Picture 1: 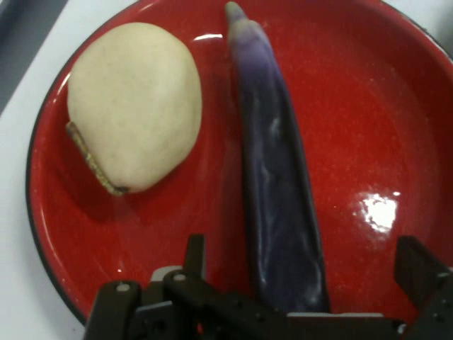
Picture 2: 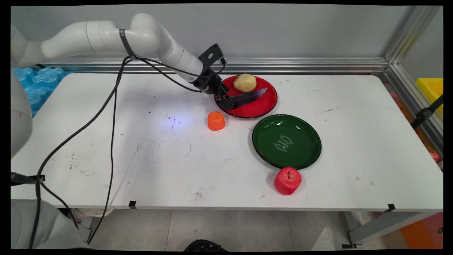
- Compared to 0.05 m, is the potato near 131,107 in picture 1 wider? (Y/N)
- Y
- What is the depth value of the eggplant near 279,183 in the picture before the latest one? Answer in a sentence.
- The camera's distance to the eggplant near 279,183 in the picture before the latest one comes out to 0.212 m.
